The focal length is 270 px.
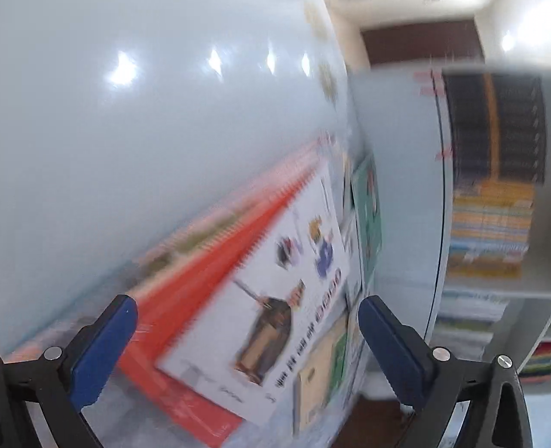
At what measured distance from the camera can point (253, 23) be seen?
20.7 centimetres

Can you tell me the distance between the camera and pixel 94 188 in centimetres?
11.0

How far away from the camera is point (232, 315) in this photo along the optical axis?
0.516 feet

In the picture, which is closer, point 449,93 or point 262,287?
point 262,287

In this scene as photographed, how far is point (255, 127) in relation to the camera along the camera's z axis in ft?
0.705

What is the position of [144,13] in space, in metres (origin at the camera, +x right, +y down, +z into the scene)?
(-0.081, -0.138, 0.116)

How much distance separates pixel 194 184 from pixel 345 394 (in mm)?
625

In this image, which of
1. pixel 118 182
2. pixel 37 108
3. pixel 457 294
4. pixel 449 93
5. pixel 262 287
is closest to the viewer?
pixel 37 108

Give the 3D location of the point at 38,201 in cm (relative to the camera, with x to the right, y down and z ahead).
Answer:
(-10.8, -1.0, 8.5)

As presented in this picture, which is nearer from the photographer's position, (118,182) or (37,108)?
(37,108)

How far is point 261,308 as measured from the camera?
0.596 feet

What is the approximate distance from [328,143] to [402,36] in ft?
12.059

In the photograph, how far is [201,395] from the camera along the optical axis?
13.8cm

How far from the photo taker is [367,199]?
0.454 metres

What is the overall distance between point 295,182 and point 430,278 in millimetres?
515

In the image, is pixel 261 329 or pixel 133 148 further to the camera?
pixel 261 329

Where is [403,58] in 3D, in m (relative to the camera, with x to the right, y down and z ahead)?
(1.789, -2.181, 2.742)

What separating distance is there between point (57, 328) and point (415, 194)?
56.9 centimetres

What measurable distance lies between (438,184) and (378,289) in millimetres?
321

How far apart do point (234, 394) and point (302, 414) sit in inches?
9.47

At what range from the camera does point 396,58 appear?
278.6cm

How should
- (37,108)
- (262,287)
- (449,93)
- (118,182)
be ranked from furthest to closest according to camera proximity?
(449,93) → (262,287) → (118,182) → (37,108)

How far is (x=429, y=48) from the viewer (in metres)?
2.469
